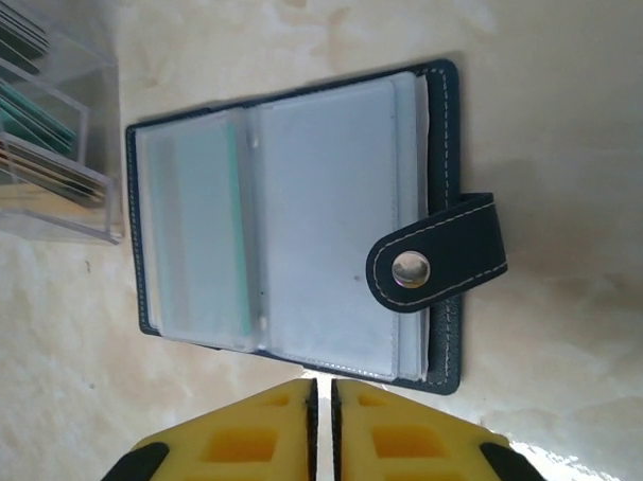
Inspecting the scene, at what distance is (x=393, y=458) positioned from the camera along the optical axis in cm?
6.0

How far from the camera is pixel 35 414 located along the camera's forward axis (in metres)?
0.286

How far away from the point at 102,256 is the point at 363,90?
0.176 meters

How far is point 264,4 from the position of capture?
0.534 feet

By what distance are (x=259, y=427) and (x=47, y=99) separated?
0.635ft

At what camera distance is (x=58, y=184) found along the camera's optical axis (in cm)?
19.8

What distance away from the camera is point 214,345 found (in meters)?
0.177

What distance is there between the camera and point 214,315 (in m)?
0.173

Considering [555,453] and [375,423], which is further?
[555,453]

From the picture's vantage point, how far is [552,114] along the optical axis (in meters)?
0.115

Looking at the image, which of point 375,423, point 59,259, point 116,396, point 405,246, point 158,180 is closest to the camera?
point 375,423

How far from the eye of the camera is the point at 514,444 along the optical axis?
12.5 centimetres

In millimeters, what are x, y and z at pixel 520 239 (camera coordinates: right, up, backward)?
(58, 0, -121)

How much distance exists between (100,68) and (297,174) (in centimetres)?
14.0

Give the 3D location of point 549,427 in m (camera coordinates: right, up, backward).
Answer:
(0.066, -0.055, -0.120)

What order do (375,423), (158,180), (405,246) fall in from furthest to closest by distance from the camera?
(158,180) → (405,246) → (375,423)

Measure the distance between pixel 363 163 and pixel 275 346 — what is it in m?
0.077

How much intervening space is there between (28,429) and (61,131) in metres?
0.226

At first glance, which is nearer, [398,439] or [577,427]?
[398,439]

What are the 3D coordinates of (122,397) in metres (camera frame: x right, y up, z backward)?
(-0.111, -0.088, -0.230)

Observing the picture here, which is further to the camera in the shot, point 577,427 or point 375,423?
point 577,427

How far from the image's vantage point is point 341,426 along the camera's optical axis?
0.231ft

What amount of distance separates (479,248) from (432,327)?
0.035 m
